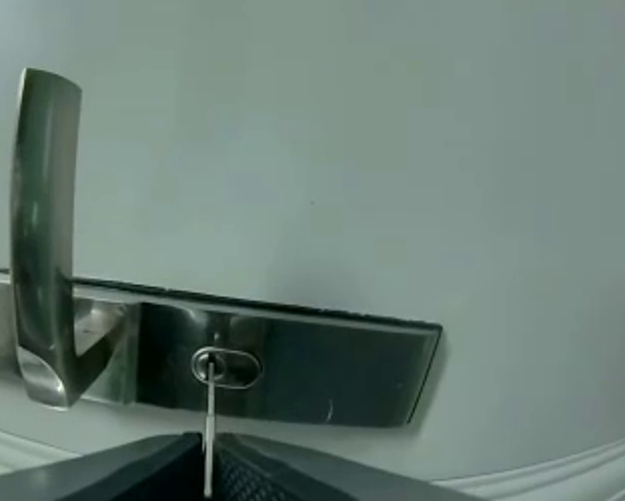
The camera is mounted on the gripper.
How far away does the keyhole seen at 217,367 sit from the point where this was shot? A rough figure will do. Answer in a sentence.

Relative to the camera, the keyhole seen at 217,367 sits at a depth of 148 mm.

Tell me the distance between the handle seen at 45,231 and the point at 485,361. A rough figure will do. Answer in a sentence.

A string stretched from the handle seen at 45,231 to the point at 485,361 would measure 259 mm.

What's the distance to the handle seen at 45,231 from the camera position? A rough figure will do. Answer in a sentence.

As far as I can tell, the handle seen at 45,231 is 77 mm from the camera.

